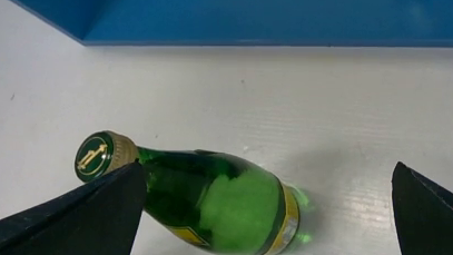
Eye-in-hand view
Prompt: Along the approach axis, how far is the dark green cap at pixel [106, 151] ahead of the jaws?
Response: 3.9 centimetres.

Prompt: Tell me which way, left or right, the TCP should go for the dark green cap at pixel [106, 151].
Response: Left.

